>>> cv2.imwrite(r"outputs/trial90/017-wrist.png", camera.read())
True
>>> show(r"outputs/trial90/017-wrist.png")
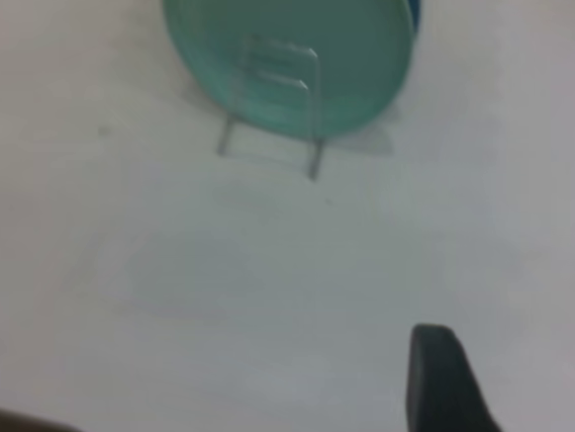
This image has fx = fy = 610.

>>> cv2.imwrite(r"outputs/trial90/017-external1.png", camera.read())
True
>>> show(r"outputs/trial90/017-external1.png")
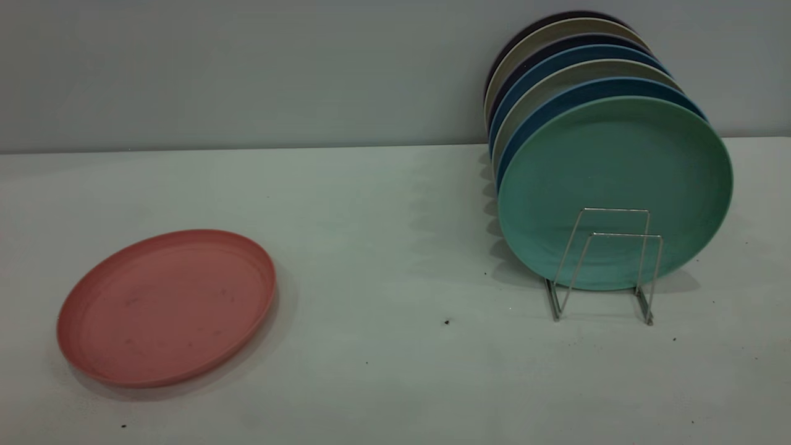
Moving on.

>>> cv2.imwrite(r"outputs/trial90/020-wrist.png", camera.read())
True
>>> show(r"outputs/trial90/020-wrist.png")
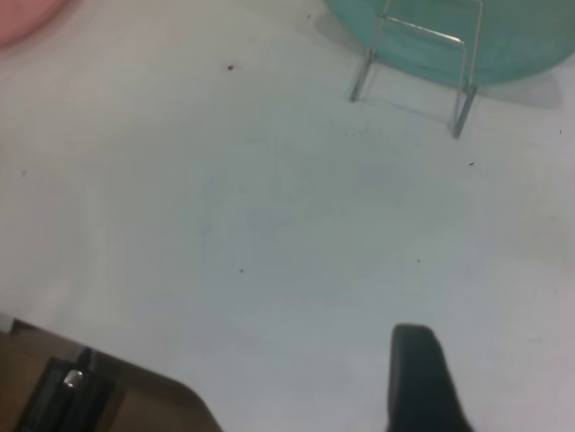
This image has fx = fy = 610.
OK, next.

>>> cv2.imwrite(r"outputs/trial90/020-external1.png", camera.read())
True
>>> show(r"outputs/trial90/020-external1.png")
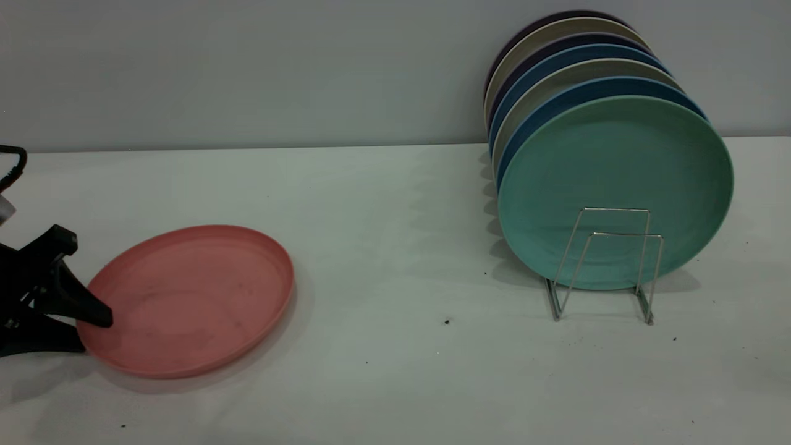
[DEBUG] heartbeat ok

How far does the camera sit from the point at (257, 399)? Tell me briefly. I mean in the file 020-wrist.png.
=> The point at (257, 399) is at a depth of 41.1 cm.
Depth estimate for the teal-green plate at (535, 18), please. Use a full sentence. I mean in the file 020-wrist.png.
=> The photo places the teal-green plate at (535, 18) at a depth of 42.0 cm.
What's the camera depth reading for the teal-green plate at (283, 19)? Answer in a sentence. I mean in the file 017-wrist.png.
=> The distance from the camera to the teal-green plate at (283, 19) comes out to 50.1 cm.
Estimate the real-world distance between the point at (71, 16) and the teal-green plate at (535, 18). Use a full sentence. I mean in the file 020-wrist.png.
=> The distance of the point at (71, 16) from the teal-green plate at (535, 18) is about 37.7 cm.
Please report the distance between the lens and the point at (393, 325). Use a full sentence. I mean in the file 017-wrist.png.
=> Along the camera's viewing axis, the point at (393, 325) is 46.6 cm out.
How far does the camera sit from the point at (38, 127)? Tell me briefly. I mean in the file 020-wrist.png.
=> The depth of the point at (38, 127) is 50.1 cm.
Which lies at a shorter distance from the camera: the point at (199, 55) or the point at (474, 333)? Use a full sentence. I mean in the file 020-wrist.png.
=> Comparing the point at (199, 55) with the point at (474, 333), the nearer to the camera is the point at (474, 333).
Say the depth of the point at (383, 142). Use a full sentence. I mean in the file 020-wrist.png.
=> Relative to the camera, the point at (383, 142) sits at a depth of 47.1 cm.
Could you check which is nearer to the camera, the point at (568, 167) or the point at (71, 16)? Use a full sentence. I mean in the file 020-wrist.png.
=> Of the two, the point at (568, 167) and the point at (71, 16), the one nearest the camera is the point at (568, 167).
